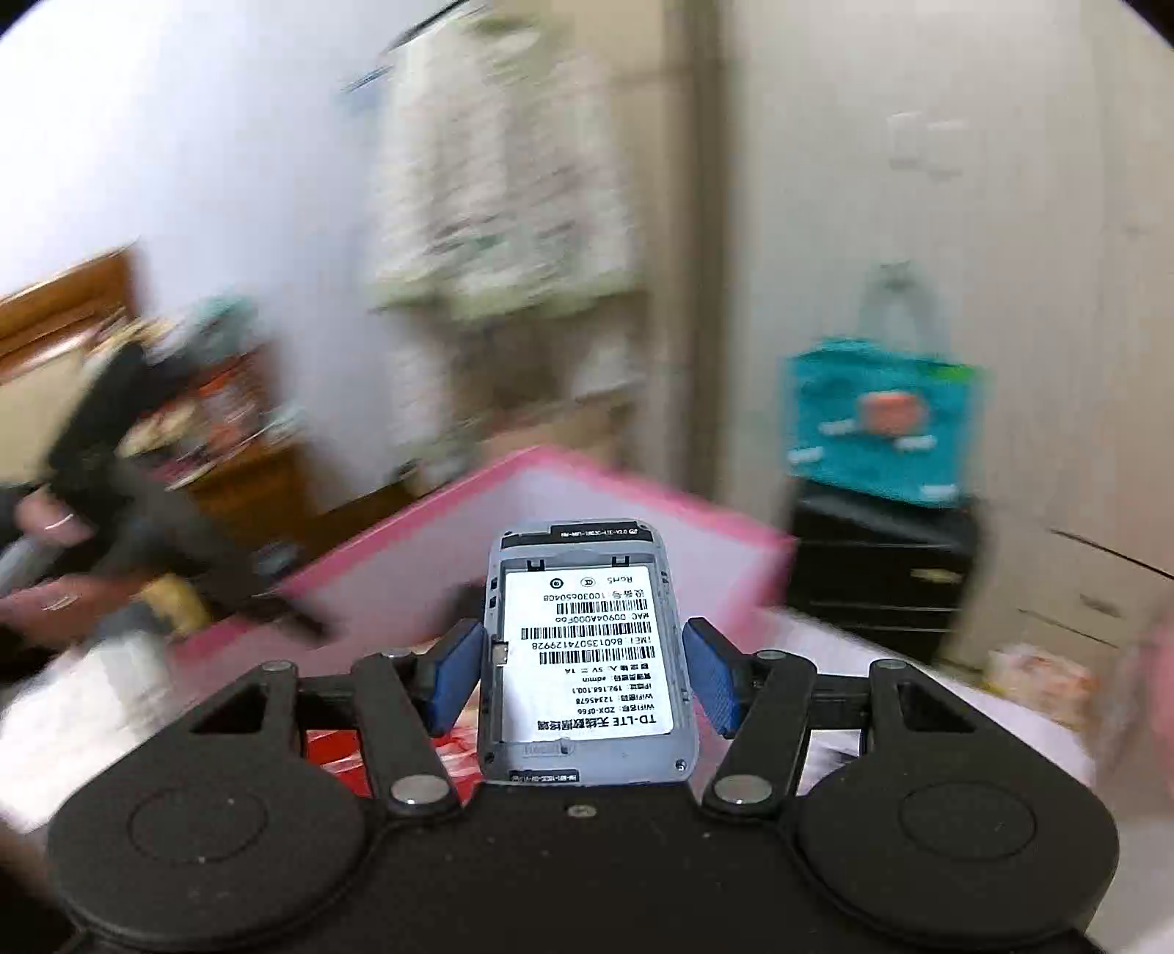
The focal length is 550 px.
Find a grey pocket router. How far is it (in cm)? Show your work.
Location: (579, 652)
Edges: (486, 655), (683, 650)
Apparent size = √((683 − 486)² + (655 − 650)²) = 197 px
Physical size ≈ 4.6 cm
Depth = focal length × physical size / apparent size = 550 × 4.6 / 197 = 12.8 cm
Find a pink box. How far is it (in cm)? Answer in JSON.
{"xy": [561, 487], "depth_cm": 41.7}
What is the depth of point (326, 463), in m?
1.539
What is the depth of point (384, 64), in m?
1.030
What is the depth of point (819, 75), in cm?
65.8
